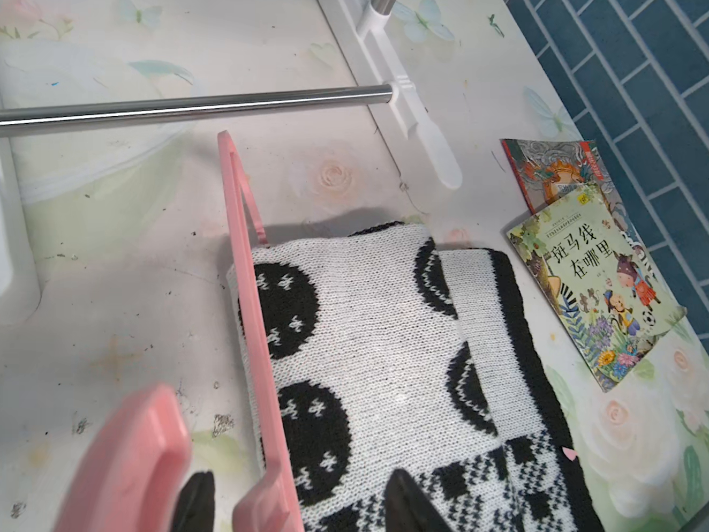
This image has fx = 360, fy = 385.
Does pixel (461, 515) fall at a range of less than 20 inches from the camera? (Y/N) Y
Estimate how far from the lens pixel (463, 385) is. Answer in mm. 282
